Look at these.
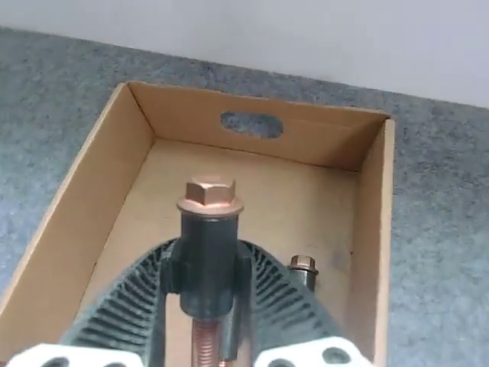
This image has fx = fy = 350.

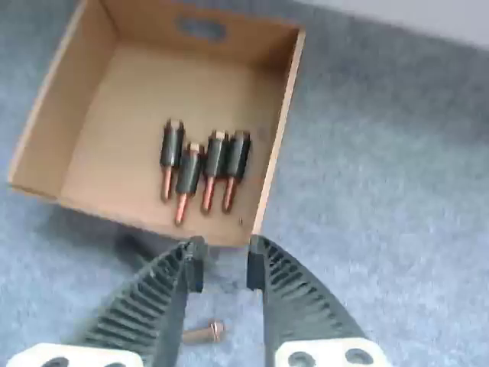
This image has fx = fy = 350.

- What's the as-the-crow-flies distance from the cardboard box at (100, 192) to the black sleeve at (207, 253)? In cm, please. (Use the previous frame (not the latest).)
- 16.2 cm
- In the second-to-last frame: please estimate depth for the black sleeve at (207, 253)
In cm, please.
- 10.8 cm
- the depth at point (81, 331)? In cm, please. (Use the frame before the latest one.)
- 7.9 cm
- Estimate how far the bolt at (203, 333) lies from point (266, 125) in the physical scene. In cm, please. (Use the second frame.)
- 19.3 cm
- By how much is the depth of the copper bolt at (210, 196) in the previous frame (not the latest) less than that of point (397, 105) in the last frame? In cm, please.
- 23.5 cm
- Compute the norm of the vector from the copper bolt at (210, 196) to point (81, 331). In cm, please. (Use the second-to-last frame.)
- 4.9 cm
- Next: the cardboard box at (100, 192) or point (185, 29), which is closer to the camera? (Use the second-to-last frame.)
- the cardboard box at (100, 192)
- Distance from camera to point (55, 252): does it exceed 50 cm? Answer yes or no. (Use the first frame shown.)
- no
